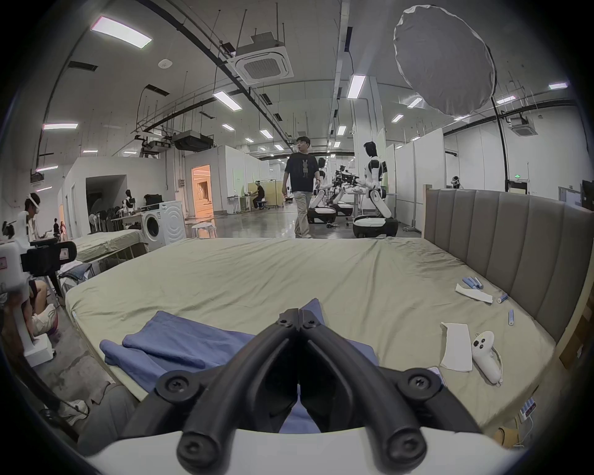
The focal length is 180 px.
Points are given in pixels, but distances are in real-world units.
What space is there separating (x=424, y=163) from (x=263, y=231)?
359.2cm

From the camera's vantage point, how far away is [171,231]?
250.9 centimetres

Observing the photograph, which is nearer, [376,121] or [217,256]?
[217,256]

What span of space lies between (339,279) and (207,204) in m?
8.518

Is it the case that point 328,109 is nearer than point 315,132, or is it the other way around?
point 328,109

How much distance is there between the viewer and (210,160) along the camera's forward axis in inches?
270.09

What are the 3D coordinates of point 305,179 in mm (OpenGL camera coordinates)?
(153, 978, -2874)

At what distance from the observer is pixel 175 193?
654.1 centimetres

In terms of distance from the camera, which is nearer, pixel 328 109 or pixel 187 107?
pixel 187 107

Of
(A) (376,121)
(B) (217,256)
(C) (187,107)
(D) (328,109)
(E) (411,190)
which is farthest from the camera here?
(D) (328,109)

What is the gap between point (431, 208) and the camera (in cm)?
91.1

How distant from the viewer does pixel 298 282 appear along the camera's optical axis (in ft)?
1.991

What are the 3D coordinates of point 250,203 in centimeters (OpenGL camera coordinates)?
(-221.4, 166.7, -818.5)

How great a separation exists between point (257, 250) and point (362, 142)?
6.223 meters

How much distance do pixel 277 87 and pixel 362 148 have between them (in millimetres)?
4191

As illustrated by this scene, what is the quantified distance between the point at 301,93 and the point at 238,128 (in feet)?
12.173

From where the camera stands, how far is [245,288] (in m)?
0.570

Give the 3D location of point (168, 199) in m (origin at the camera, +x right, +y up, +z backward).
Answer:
(-5.897, 1.735, -6.595)

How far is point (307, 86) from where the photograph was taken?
17.118ft

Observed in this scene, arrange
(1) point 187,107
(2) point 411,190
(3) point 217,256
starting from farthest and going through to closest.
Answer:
(1) point 187,107
(2) point 411,190
(3) point 217,256

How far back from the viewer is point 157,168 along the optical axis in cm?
586.9

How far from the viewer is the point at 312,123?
7591 millimetres

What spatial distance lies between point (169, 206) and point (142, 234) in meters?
1.037
